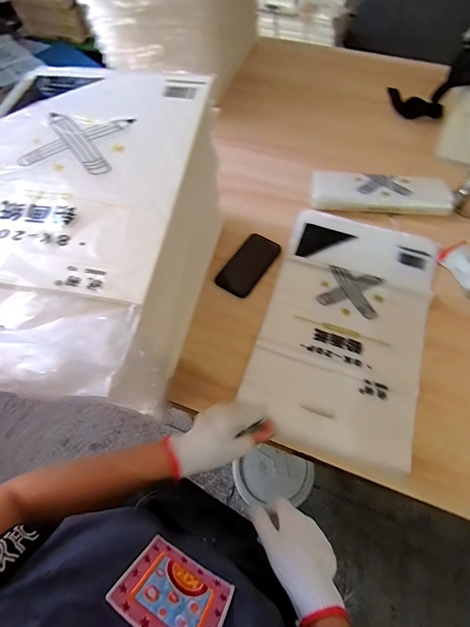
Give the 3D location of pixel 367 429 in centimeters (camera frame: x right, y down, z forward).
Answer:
(21.3, 18.7, 55.3)

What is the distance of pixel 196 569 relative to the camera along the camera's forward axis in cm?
29.7

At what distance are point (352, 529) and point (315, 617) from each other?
3.242 ft

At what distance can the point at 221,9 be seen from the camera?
0.78 meters

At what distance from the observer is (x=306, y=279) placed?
2.242 feet

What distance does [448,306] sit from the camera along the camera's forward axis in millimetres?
656

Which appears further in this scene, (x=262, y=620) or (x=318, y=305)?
(x=318, y=305)

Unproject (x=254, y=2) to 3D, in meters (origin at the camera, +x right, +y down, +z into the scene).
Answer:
(0.051, -0.829, 0.921)

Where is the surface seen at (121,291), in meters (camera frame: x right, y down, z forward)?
(-0.109, -0.021, 0.331)

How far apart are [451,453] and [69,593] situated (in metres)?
0.55

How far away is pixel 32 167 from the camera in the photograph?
401 millimetres

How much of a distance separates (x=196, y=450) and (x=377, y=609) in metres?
1.11

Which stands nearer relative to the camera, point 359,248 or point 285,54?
point 359,248

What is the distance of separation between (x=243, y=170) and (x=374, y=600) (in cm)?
134.7

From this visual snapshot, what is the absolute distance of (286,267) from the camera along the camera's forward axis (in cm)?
69.6

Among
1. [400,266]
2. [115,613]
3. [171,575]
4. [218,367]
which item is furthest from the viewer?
[400,266]

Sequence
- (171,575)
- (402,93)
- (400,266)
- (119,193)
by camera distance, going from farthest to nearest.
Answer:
(402,93), (400,266), (119,193), (171,575)

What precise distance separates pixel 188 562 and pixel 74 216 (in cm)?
35.1

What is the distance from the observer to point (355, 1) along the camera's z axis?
1931mm

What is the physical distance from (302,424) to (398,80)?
955mm

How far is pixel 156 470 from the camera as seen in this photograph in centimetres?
42.5

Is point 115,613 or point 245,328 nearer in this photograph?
point 115,613

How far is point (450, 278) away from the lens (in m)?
0.67
